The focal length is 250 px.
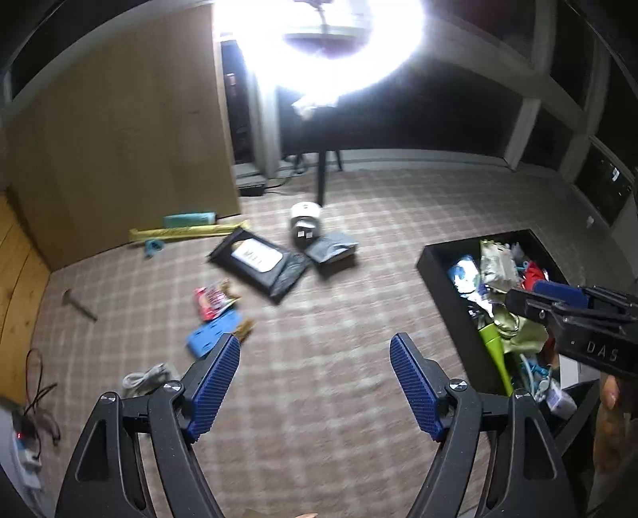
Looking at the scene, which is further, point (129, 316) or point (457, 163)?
point (457, 163)

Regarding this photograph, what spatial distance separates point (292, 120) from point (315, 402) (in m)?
0.515

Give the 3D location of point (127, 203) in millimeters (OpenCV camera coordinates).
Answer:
(-353, -125, 349)

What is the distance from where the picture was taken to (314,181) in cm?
50.4

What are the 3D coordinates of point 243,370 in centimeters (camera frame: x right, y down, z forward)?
(-8.6, 12.0, 26.9)

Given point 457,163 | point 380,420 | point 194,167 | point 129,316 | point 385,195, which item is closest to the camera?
point 380,420

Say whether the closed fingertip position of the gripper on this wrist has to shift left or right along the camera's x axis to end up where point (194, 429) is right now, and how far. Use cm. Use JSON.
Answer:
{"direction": "left", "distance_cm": 3.7}

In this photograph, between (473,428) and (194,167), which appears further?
(194,167)

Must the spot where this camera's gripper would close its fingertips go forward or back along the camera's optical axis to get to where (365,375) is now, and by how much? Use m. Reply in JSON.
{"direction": "forward", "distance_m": 0.138}

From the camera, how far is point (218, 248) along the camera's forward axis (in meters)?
0.376

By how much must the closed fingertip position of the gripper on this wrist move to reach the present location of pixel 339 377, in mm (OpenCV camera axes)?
(29, 91, 137)

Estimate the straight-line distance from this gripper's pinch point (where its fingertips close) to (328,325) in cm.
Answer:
18.2

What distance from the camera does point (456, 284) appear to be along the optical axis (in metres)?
0.328

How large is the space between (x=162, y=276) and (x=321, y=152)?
1.151 feet

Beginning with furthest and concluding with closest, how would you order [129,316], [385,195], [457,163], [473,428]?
[457,163]
[385,195]
[129,316]
[473,428]

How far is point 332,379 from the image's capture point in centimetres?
26.5

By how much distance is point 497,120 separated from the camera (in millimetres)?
537

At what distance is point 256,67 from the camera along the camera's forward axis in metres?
0.312

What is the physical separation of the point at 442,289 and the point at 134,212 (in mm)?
542

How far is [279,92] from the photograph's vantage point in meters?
0.377

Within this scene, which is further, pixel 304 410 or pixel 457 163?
pixel 457 163

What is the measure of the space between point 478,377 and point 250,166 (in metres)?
0.585

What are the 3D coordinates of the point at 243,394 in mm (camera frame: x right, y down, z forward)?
(-84, 144, 251)

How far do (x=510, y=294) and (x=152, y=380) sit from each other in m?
0.386

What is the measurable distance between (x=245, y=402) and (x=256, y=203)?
1.175 ft

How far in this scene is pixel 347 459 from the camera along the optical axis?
0.677ft

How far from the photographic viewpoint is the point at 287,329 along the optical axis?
11.97 inches
